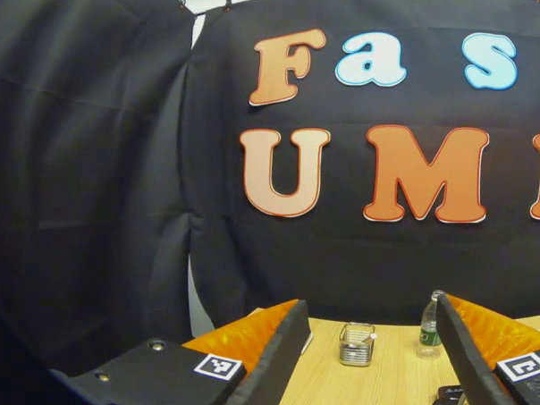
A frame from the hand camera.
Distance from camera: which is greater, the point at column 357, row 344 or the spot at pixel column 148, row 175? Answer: The spot at pixel column 148, row 175
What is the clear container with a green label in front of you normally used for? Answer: It is normally used for holding water or another drink.
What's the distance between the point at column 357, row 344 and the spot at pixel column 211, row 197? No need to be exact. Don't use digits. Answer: Seventy-one centimetres
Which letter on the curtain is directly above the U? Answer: The letter F
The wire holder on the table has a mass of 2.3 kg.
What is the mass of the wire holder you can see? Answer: The wire holder has a mass of 2.3 kg.
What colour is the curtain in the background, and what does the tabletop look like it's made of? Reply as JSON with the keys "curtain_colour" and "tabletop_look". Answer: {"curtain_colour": "black", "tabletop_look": "light wood"}
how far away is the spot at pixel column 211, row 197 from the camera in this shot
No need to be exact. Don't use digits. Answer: One hundred two centimetres
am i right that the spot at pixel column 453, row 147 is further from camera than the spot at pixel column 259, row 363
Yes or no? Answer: Yes
